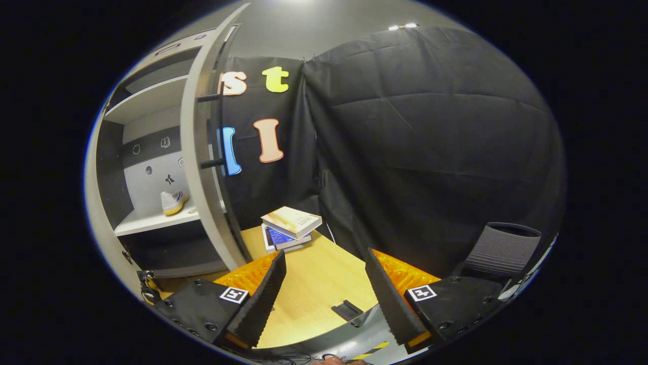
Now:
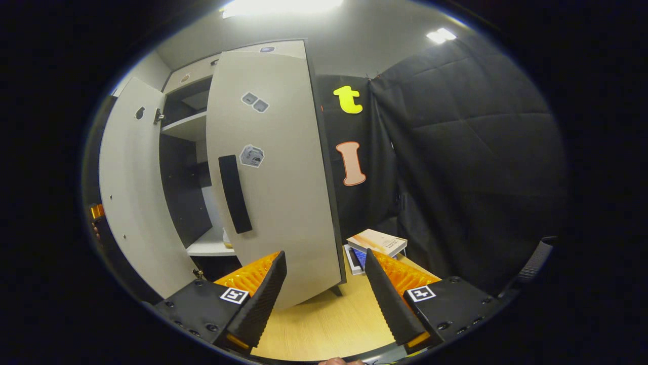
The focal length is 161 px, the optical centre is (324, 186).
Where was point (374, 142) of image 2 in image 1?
[296, 119]
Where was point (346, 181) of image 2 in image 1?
[262, 158]
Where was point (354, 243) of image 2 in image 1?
[268, 220]
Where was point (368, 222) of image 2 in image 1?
[287, 200]
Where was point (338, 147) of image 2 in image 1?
[255, 124]
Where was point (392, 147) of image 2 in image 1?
[313, 124]
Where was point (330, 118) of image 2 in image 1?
[253, 96]
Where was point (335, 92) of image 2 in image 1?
[264, 72]
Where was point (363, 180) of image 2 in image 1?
[280, 157]
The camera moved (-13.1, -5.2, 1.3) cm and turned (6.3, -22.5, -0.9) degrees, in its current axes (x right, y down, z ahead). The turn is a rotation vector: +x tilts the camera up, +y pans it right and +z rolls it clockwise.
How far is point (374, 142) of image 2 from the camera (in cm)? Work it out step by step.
In image 1: (296, 119)
Lens distortion: too large to triangulate
Estimated depth: about 108.8 cm
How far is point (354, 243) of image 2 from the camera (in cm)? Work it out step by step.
In image 1: (268, 220)
Lens distortion: too large to triangulate
Estimated depth: about 75.7 cm
